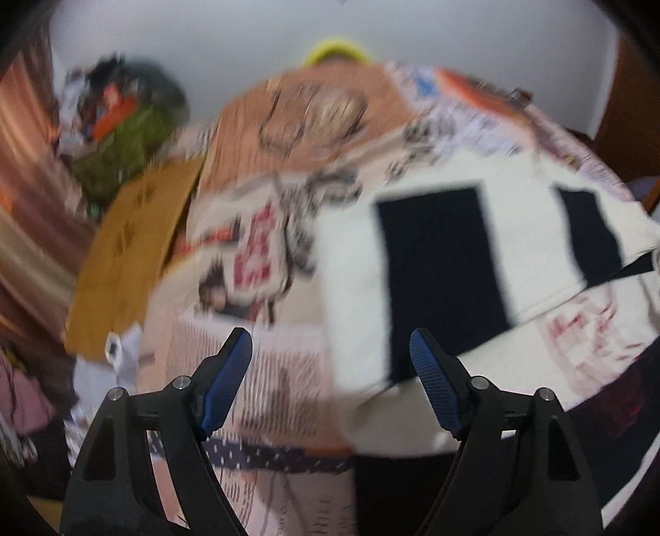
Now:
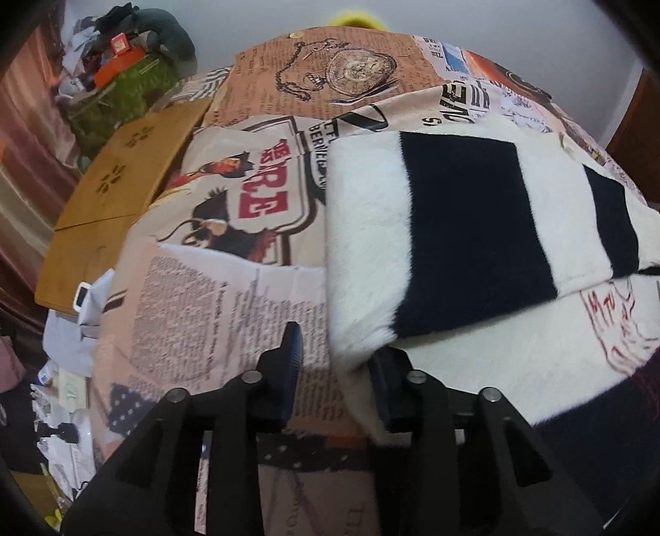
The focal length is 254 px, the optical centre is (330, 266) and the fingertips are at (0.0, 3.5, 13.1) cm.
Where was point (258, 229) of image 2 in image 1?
[251, 293]
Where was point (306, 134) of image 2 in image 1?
[287, 194]
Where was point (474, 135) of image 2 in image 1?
[436, 190]
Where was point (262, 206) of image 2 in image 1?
[252, 273]
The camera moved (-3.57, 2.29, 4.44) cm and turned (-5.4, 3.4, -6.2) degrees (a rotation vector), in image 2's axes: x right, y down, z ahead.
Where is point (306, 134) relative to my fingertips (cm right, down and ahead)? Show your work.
Same point in image 1: (287, 194)
Lens distortion: too large to triangulate
Depth ≈ 25.5 cm
Right of the camera ≈ -2.7 cm
Down from the camera ≈ -14.7 cm
Offset = (right, down, depth) - fingertips = (-2.7, -14.7, 25.5) - (0.0, 3.5, 13.1) = (-2.7, -18.2, 12.4) cm
If I closed now, would that point be between the fingertips? no
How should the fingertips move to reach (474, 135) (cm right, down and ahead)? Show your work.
Same point in image 1: (436, 190)
Lens distortion: too large to triangulate
Depth ≈ 17.1 cm
Right of the camera ≈ 12.4 cm
Down from the camera ≈ -11.2 cm
Offset = (right, down, depth) - fingertips = (12.4, -11.2, 17.1) - (0.0, 3.5, 13.1) = (12.4, -14.7, 4.0) cm
If I closed now, would that point be between the fingertips? no
